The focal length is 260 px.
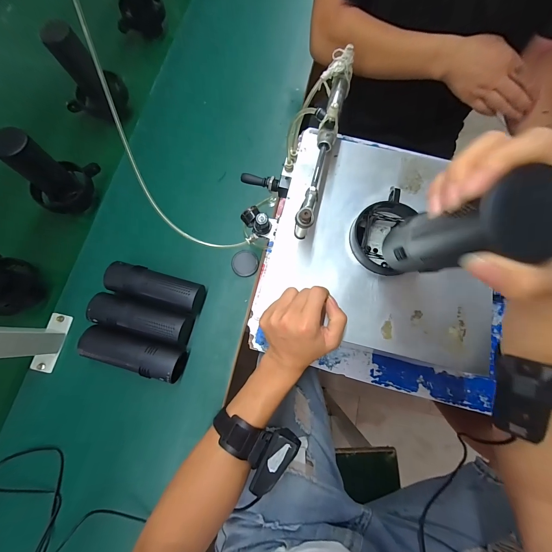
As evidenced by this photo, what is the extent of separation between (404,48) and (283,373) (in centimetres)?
61.3

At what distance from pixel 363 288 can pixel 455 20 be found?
1.757 ft

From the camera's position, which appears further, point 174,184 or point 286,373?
point 174,184

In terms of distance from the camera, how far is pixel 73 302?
49.5cm

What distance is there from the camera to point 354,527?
373 mm

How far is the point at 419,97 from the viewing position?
0.654 meters

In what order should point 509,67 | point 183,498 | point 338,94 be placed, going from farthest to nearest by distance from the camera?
point 509,67 → point 338,94 → point 183,498

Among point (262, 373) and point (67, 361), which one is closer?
point (262, 373)

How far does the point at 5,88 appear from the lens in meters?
0.853

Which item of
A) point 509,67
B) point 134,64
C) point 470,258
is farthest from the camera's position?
point 134,64

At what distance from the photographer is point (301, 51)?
66.9 cm

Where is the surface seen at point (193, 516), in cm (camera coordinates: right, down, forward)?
(-8.1, 23.7, 25.7)

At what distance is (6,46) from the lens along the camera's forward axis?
83.0 cm

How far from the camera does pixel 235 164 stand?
0.564m

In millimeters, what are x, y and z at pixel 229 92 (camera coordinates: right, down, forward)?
(-110, -439, 624)

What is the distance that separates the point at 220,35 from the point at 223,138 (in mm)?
375

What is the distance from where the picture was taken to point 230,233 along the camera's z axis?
0.559 m

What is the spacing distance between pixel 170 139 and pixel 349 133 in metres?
0.472

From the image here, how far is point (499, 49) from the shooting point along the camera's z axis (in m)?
0.440

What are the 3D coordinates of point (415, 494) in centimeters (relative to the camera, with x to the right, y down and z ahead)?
(23.3, 36.5, 43.6)

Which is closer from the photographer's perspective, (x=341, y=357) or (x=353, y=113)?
(x=341, y=357)

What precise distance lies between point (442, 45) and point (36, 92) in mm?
1268

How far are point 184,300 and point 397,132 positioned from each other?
71.1 cm
